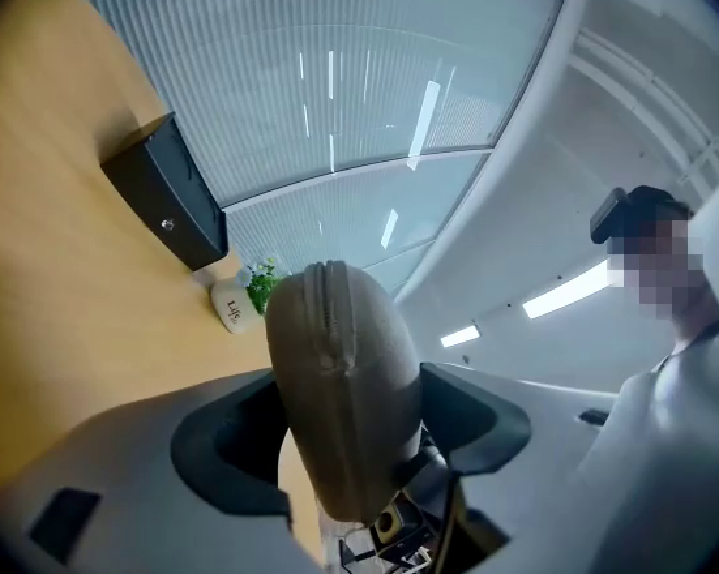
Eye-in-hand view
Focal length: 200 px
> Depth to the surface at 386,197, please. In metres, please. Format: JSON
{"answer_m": 1.06}
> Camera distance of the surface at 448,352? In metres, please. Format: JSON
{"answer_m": 4.42}
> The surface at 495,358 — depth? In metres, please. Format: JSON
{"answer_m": 3.38}
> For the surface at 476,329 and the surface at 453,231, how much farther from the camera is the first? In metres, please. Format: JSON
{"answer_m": 0.65}
